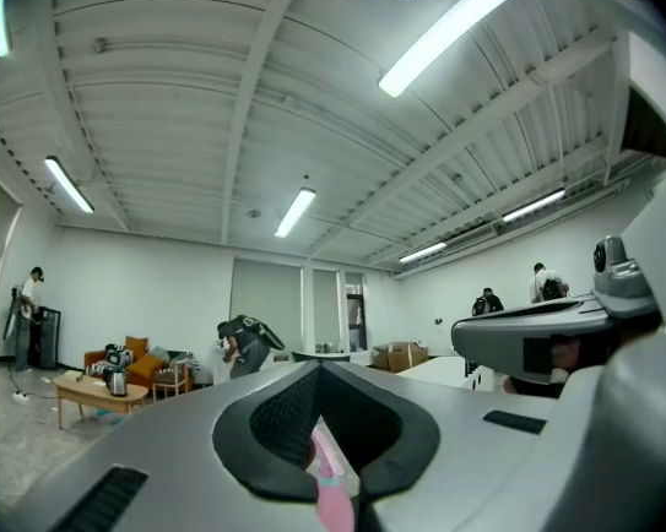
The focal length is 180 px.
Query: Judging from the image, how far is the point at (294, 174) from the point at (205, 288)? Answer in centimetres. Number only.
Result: 256
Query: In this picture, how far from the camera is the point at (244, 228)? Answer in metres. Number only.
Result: 3.13
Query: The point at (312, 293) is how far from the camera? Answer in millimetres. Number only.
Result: 4197
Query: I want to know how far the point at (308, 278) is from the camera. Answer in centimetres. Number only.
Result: 425
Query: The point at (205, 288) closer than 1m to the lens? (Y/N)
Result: N.
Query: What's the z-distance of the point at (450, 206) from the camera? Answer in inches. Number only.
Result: 111
